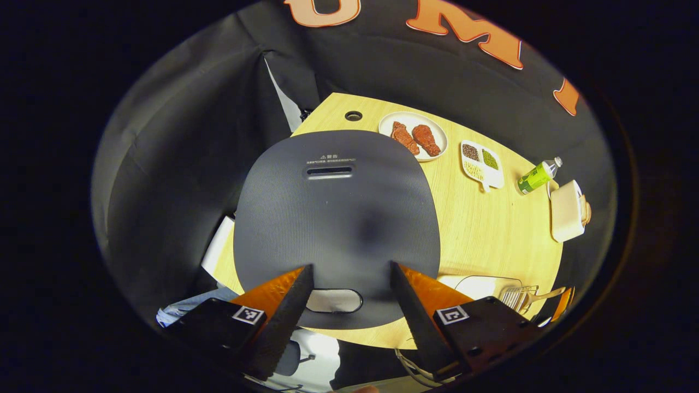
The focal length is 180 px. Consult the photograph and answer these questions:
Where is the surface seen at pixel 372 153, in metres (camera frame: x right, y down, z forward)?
(0.028, -0.060, 0.198)

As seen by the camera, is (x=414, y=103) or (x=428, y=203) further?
(x=414, y=103)

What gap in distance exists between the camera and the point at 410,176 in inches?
7.24

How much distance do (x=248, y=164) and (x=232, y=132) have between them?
25.2 centimetres

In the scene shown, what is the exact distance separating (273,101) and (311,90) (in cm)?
22.2

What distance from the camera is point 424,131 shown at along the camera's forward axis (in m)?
0.456

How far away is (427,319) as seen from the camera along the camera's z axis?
63 millimetres

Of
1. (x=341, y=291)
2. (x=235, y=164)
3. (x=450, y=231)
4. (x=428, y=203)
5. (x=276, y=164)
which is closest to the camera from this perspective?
(x=341, y=291)

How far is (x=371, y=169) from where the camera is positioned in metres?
0.188

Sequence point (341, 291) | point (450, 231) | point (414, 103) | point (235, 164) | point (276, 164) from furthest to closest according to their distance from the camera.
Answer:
1. point (235, 164)
2. point (414, 103)
3. point (450, 231)
4. point (276, 164)
5. point (341, 291)

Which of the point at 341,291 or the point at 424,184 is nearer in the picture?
the point at 341,291

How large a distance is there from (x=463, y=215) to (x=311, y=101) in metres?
0.988

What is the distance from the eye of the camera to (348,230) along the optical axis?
16.1 centimetres

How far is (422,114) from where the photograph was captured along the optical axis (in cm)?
51.3

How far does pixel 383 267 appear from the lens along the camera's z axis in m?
0.146

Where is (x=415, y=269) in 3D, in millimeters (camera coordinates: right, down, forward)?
(63, 77, 144)

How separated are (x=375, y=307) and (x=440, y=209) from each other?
30.5 centimetres

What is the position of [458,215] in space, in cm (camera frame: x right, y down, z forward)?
(25.7, 4.7, 34.6)

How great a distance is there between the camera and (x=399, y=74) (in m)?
0.439

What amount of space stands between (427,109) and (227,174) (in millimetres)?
944

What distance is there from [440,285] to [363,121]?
1.693ft

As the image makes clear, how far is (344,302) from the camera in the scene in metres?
0.134

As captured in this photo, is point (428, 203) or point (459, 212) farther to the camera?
point (459, 212)
